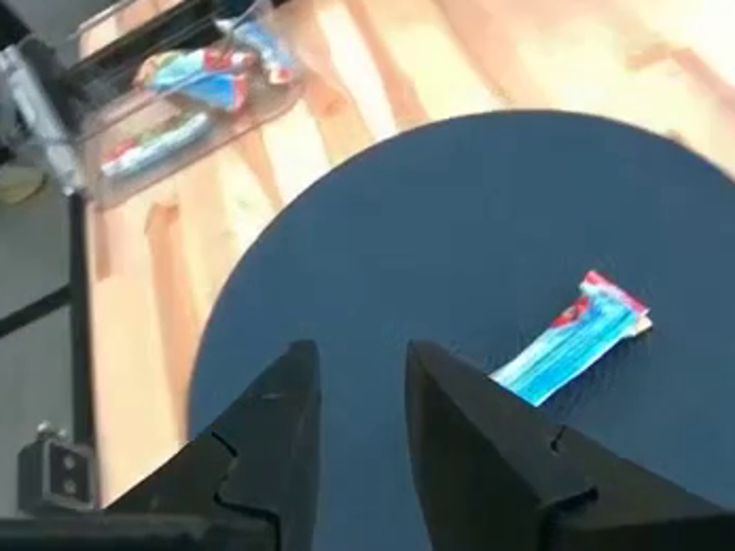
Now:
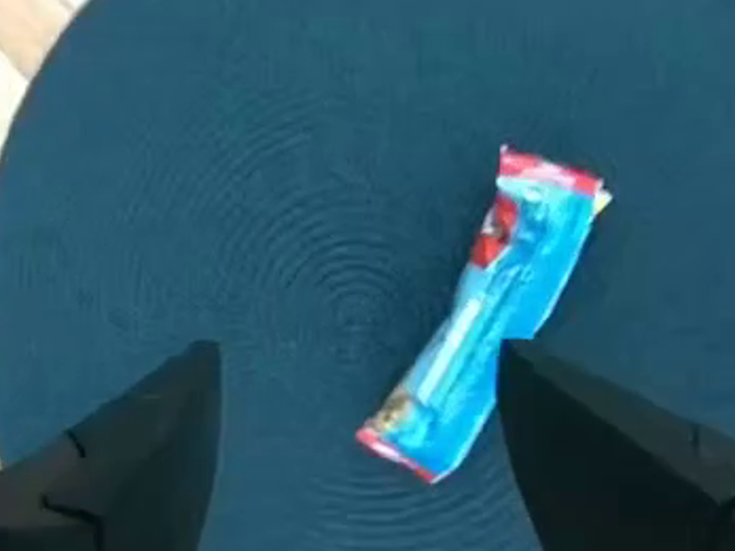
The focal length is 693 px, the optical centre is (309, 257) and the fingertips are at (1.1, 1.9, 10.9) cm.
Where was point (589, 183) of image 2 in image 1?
[639, 306]
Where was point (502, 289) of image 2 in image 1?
[560, 339]
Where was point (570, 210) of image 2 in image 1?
[620, 313]
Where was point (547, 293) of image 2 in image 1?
[587, 354]
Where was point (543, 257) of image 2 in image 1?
[593, 332]
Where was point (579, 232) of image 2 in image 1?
[622, 328]
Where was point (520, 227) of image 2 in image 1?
[584, 313]
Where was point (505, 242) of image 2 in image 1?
[573, 320]
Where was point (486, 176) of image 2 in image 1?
[573, 288]
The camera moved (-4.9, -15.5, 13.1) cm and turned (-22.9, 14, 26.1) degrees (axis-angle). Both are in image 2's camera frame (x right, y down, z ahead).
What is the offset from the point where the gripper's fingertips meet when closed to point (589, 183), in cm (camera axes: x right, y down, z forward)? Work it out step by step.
In image 1: (639, 306)
Lens distortion: small
Corrected for the turn = (639, 306) rotated by (22.9, -14, -26.1) degrees = (397, -82)
Disparity in y = -82 - 183 = -265 px
Pixels from centre = -82 - 257 = -339 px
Depth = (focal length * move down - pixels from centre * move ahead) / disparity = (693 * (-15.5) - (-339) * 13.1) / (-265) = (-10741.5 - (-4440.9)) / (-265) = -6300.6 / (-265) = 23.8 cm
Right of the camera = (x - centre x) * depth / focal length = (589 - 309) * 23.8 / 693 = 9.6 cm
Down from the camera = (y - centre y) * depth / focal length = (183 - 257) * 23.8 / 693 = -2.5 cm
Offset = (right, down, depth) - fingertips = (9.6, -2.5, 23.8) - (1.1, 1.9, 10.9) = (8.5, -4.4, 12.9) cm
Would closing now pinch that exact spot? no
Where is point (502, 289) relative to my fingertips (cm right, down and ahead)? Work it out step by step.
In image 1: (560, 339)
Lens distortion: small
Corrected for the turn = (560, 339) rotated by (22.9, -14, -26.1) degrees = (340, -16)
Disparity in y = -16 - 289 = -305 px
Pixels from centre = -16 - 257 = -273 px
Depth = (focal length * move down - pixels from centre * move ahead) / disparity = (693 * (-15.5) - (-273) * 13.1) / (-305) = (-10741.5 - (-3576.3)) / (-305) = -7165.2 / (-305) = 23.5 cm
Right of the camera = (x - centre x) * depth / focal length = (502 - 309) * 23.5 / 693 = 6.5 cm
Down from the camera = (y - centre y) * depth / focal length = (289 - 257) * 23.5 / 693 = 1.1 cm
Offset = (right, down, depth) - fingertips = (6.5, 1.1, 23.5) - (1.1, 1.9, 10.9) = (5.4, -0.8, 12.6) cm
Would closing now pinch that exact spot? no
